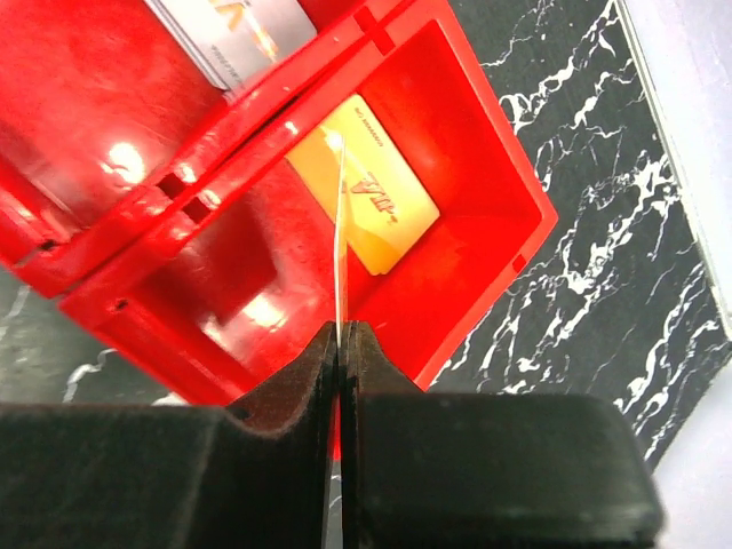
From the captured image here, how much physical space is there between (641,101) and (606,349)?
0.673ft

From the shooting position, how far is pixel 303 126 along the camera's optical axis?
150mm

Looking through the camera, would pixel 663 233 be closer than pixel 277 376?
No

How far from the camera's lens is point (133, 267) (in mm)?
143

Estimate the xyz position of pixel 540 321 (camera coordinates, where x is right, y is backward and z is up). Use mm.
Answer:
(130, -335, -32)

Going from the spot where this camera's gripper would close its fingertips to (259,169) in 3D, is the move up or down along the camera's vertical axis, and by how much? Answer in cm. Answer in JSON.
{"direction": "up", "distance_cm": 5.2}

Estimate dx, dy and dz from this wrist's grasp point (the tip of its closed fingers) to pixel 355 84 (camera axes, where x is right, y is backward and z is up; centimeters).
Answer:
(0.4, -0.7, 8.4)

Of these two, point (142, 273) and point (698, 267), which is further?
point (698, 267)

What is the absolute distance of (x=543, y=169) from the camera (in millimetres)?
317

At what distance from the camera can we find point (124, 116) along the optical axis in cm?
19.0

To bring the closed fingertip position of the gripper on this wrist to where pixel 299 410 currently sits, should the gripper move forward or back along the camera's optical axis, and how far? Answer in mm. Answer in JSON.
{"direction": "back", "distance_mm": 76}

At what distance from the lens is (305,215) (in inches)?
9.24

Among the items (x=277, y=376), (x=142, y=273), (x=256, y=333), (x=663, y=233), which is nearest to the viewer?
(x=277, y=376)

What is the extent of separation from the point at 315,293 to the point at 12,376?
0.450 ft

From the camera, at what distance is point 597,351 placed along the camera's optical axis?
0.374m

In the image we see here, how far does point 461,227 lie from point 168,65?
162 millimetres

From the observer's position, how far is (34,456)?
31 millimetres

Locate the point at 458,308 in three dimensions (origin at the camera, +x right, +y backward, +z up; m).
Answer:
(0.040, -0.199, -0.013)

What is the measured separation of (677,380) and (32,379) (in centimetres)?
52.1

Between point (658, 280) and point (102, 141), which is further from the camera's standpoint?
point (658, 280)

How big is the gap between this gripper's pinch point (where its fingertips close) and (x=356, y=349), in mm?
37

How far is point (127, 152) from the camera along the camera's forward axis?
19.2 centimetres

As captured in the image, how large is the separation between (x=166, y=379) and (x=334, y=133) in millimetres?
143

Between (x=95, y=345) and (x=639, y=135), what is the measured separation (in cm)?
41.0

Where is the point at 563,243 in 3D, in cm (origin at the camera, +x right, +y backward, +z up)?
(14.8, -33.7, 2.7)

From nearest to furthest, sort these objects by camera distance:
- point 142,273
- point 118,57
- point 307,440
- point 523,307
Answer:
point 307,440 < point 142,273 < point 118,57 < point 523,307

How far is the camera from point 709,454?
1.518ft
